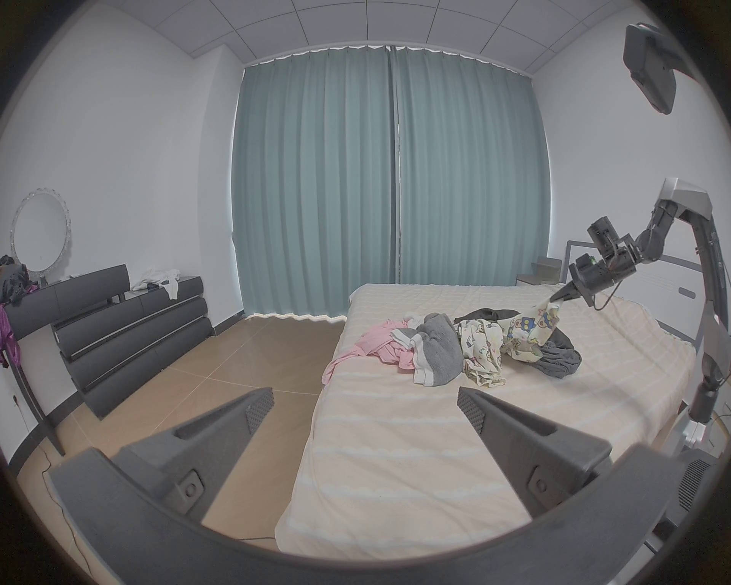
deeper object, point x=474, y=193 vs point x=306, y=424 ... point x=474, y=193
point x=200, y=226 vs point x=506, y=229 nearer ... point x=200, y=226
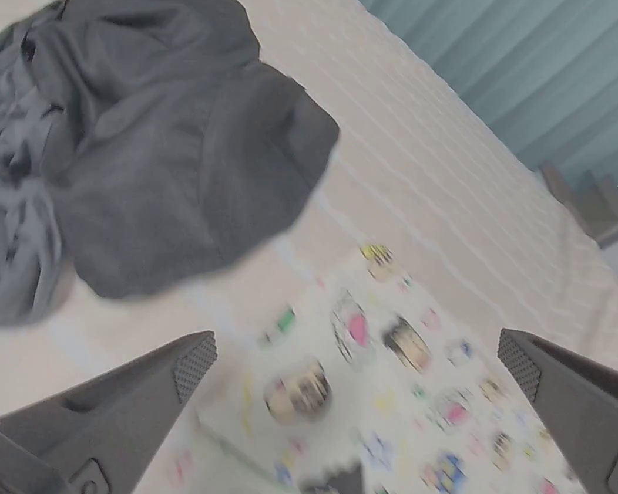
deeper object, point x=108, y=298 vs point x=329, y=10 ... point x=329, y=10
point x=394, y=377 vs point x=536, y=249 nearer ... point x=394, y=377
